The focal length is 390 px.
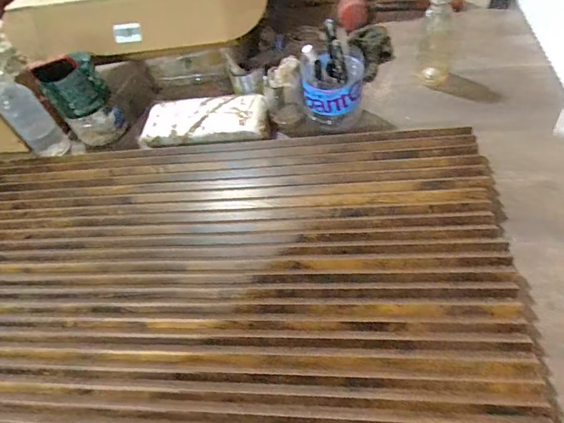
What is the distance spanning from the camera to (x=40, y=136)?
2.859ft

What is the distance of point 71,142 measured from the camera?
35.35 inches

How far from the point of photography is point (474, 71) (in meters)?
0.791

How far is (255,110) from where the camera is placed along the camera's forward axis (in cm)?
72.9

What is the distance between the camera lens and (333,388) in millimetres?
416

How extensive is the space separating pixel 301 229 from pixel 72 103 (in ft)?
1.821

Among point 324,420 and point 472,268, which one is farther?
point 472,268

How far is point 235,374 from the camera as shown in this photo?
0.435 meters

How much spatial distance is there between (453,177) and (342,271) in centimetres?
21.4

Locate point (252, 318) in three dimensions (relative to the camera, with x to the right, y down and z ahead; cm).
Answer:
(-3.5, 12.8, 46.8)

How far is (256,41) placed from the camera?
35.53 inches

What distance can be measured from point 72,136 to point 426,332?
0.837 m

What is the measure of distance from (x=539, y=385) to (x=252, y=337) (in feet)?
0.956

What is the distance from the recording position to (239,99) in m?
0.761

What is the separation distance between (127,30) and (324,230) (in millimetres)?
576

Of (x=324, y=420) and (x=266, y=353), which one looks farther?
(x=266, y=353)

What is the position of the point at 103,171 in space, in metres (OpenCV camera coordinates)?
(-0.312, -0.069, 0.686)

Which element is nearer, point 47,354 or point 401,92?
point 47,354

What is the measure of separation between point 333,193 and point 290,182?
3.00 inches

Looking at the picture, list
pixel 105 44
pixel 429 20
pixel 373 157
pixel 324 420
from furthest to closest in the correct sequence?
pixel 105 44
pixel 429 20
pixel 373 157
pixel 324 420

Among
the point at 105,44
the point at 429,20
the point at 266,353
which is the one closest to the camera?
the point at 266,353

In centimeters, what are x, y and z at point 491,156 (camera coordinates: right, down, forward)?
(34.4, -9.1, 64.5)

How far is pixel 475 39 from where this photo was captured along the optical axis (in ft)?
2.823
